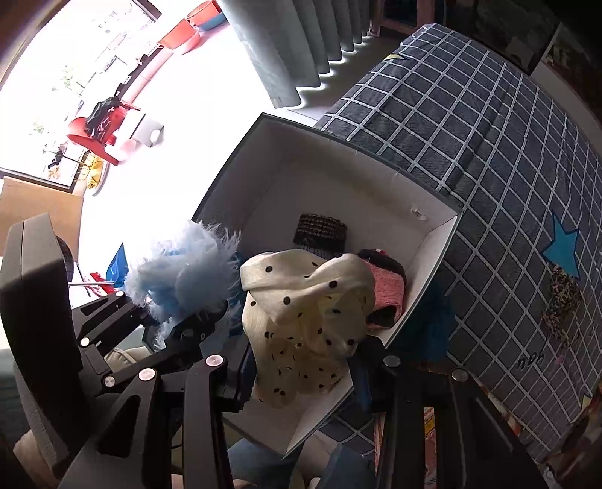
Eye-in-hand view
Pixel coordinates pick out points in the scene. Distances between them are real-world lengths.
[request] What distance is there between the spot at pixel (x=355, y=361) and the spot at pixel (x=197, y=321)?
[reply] 105 mm.
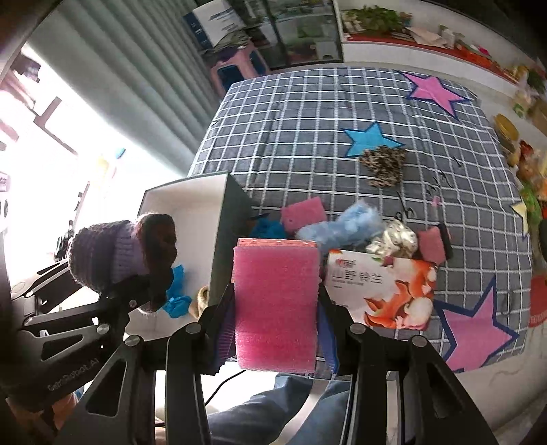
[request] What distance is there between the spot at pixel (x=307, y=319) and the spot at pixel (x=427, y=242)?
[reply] 252 mm.
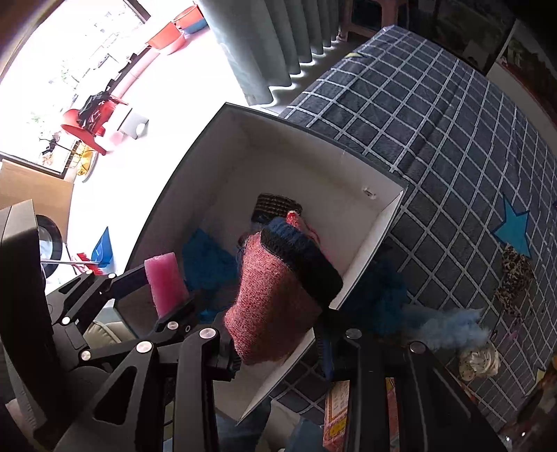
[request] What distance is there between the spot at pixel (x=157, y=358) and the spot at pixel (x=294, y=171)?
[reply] 249 mm.
